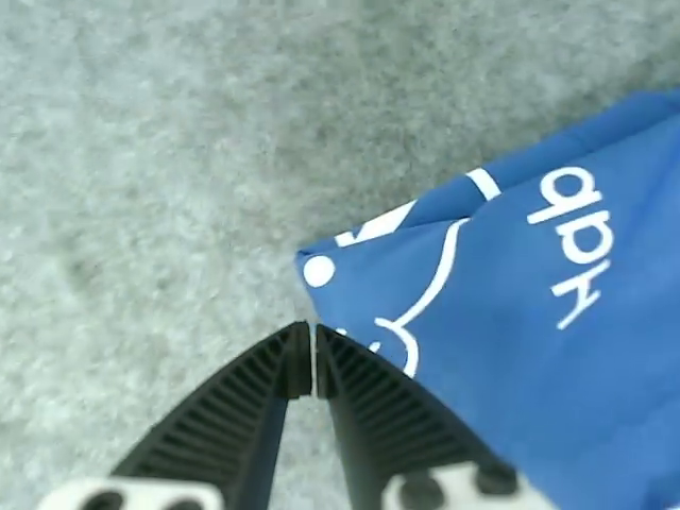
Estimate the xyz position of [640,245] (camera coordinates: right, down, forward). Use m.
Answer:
(0.090, -0.001, 0.141)

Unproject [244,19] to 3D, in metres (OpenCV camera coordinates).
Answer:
(-0.025, -0.067, 0.141)

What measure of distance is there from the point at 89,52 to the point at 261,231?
0.072 metres

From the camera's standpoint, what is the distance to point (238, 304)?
0.533 feet

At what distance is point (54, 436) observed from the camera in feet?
0.602

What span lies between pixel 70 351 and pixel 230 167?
9.0 cm

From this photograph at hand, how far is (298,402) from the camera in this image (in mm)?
172

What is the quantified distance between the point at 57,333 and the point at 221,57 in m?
0.111

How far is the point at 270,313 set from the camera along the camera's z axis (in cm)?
16.3

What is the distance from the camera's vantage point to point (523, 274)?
146 mm

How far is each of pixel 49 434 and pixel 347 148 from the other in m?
0.154

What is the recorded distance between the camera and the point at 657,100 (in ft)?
0.462

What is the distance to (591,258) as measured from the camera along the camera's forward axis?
0.470ft

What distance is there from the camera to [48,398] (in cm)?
17.9
